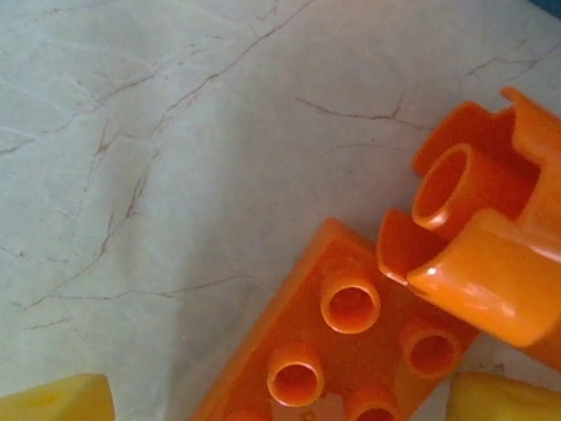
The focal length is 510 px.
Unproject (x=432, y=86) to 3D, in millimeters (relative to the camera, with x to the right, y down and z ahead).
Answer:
(25, -21, 84)

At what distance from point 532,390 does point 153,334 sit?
2.61 inches

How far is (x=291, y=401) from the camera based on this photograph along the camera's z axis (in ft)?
0.271

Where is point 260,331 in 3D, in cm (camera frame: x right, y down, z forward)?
(-0.3, 2.1, 8.8)

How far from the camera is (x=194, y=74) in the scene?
0.083 meters

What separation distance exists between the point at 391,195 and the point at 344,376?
0.032 metres

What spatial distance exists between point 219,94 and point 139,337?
0.048 m

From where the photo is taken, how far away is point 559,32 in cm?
8.2

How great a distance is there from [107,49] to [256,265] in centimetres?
4.5

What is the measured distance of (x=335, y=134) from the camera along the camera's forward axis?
0.086 metres

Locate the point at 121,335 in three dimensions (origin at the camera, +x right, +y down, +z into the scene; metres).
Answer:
(-0.030, 0.024, 0.096)

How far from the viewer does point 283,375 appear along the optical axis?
85mm

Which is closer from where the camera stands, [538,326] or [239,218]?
[538,326]

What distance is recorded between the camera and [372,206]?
90 mm

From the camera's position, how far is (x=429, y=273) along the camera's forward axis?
0.207ft

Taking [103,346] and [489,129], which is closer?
[489,129]

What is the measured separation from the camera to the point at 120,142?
0.282 ft

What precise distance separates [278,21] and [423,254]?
43mm

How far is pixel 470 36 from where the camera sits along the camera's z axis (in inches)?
3.22

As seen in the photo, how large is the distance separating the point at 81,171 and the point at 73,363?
0.126 ft

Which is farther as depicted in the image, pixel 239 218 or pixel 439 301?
pixel 239 218
